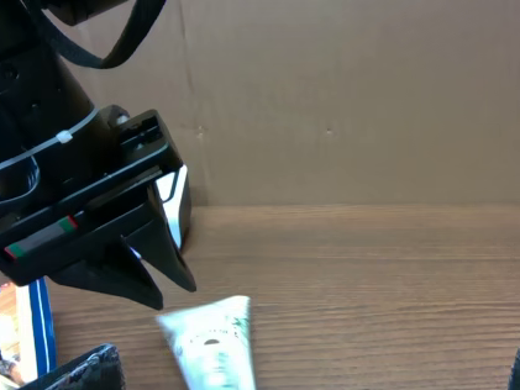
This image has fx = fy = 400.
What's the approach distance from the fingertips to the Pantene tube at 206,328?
0.202 m.
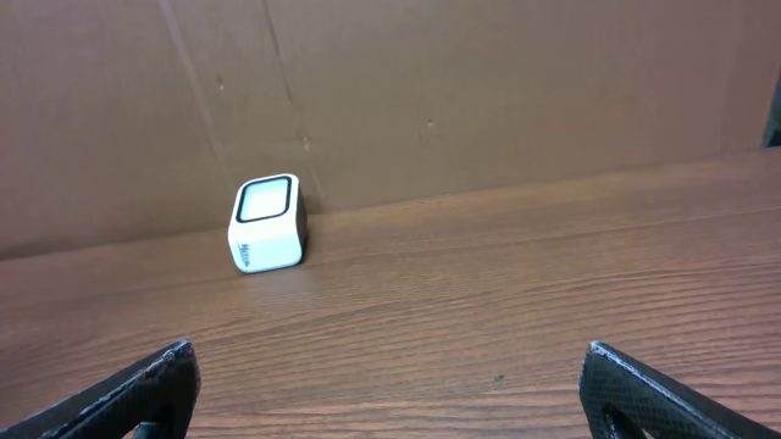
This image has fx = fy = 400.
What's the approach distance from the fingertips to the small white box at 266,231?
0.368 m.
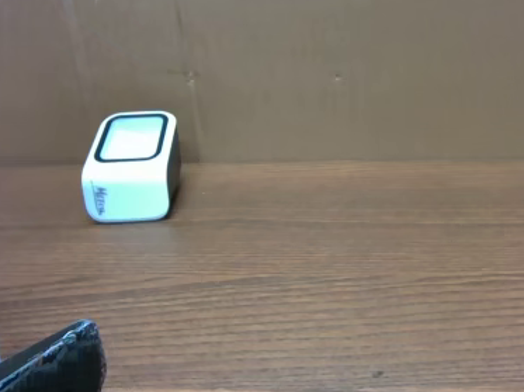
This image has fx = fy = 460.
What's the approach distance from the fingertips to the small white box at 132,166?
0.373 m.
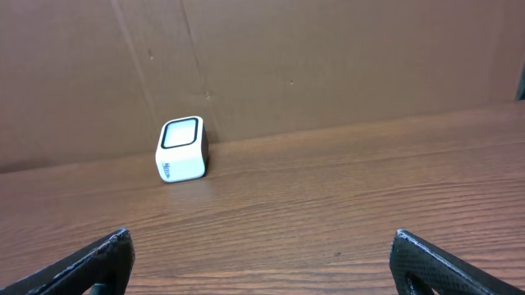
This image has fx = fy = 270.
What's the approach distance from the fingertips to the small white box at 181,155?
0.368 m.
